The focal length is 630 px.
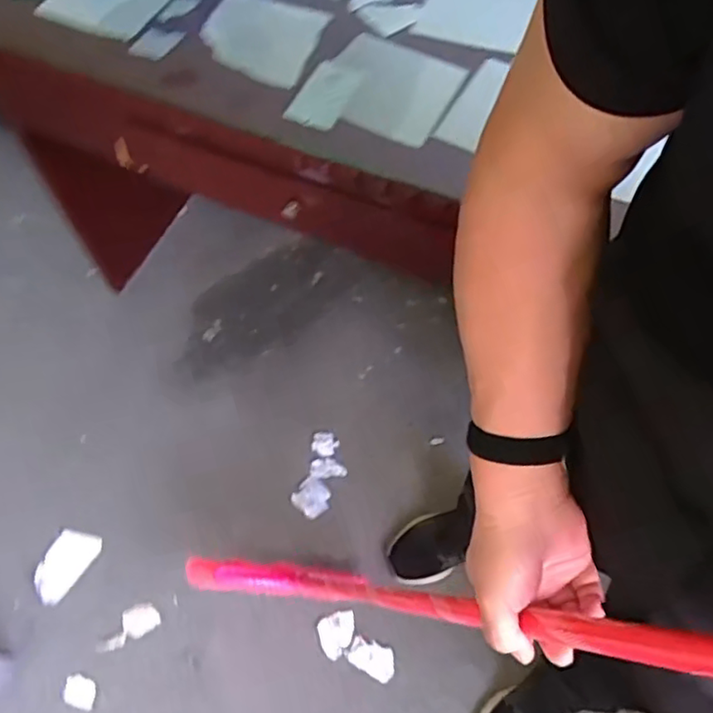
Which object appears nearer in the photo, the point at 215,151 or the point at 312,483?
the point at 215,151

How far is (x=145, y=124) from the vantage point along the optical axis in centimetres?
90.0

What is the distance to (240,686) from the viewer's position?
1185 mm

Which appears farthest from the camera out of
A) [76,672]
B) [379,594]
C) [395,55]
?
[76,672]

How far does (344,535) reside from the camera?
4.232ft

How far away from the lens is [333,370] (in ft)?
4.887

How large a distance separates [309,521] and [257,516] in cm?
11.7

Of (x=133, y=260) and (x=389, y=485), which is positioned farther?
(x=133, y=260)

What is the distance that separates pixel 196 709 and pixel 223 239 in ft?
3.554

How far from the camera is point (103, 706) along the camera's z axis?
1.180 meters

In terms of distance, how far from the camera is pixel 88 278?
1.573 meters

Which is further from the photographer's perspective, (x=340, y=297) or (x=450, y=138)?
(x=340, y=297)

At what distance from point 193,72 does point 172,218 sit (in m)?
0.760

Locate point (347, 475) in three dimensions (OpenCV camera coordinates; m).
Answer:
(-0.021, 0.258, 1.379)

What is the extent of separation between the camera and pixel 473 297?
1.347 feet

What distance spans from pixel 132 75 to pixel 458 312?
0.662m

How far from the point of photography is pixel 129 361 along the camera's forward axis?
158.8cm

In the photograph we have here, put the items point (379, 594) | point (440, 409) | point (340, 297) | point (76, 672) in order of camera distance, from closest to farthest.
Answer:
point (379, 594) → point (76, 672) → point (440, 409) → point (340, 297)

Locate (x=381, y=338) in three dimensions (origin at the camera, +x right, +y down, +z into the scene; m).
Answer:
(0.059, -0.045, 1.534)

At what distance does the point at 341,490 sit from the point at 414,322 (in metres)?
0.465

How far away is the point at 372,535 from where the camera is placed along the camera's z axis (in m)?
1.291

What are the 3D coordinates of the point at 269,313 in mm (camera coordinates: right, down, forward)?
(-221, -109, 1583)

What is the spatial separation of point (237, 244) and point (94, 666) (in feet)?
3.373
